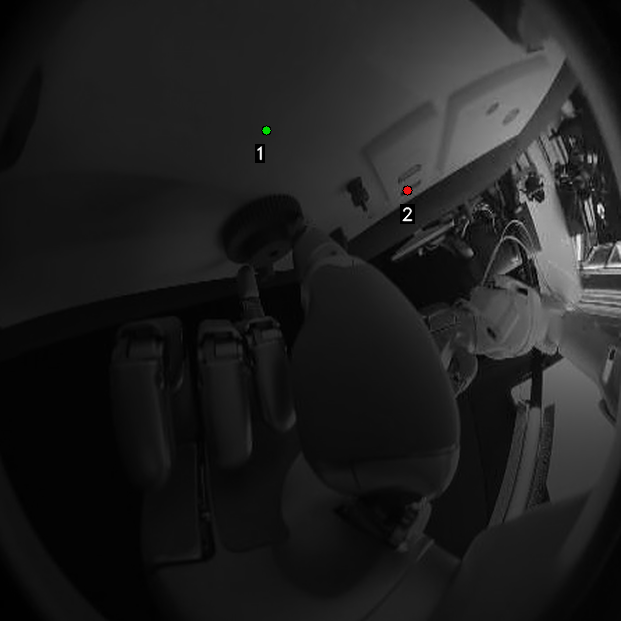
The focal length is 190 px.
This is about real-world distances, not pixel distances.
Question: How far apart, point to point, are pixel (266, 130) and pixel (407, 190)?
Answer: 165 mm

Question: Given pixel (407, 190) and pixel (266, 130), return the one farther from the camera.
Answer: pixel (407, 190)

